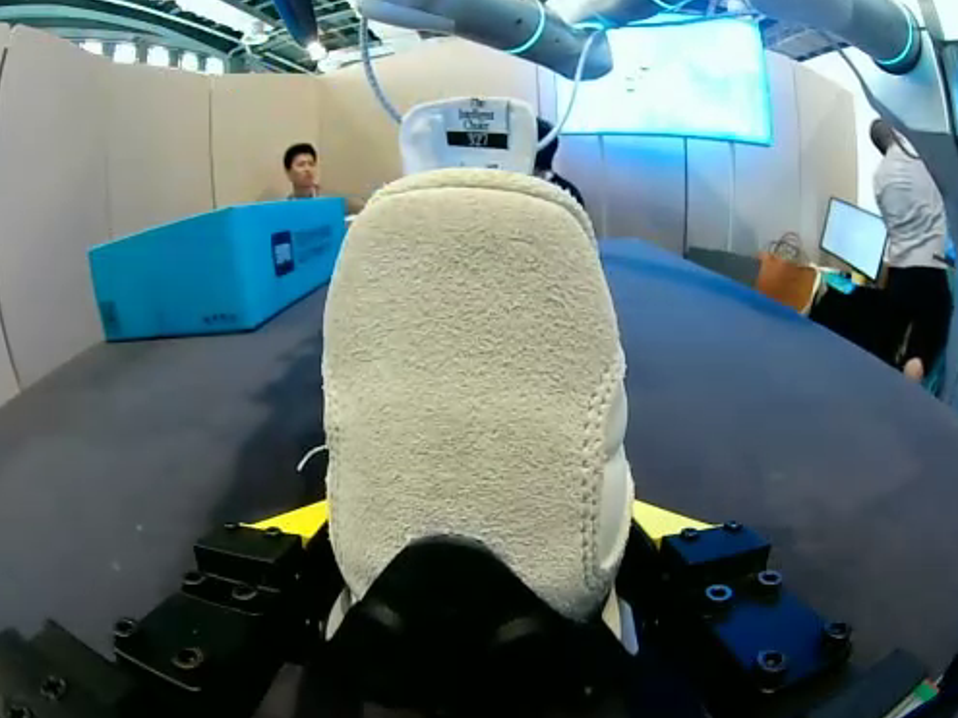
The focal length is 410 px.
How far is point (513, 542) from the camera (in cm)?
6.5
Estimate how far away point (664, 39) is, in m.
1.359
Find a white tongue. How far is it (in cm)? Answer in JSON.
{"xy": [477, 364], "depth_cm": 6.5}
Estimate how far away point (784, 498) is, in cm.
13.9
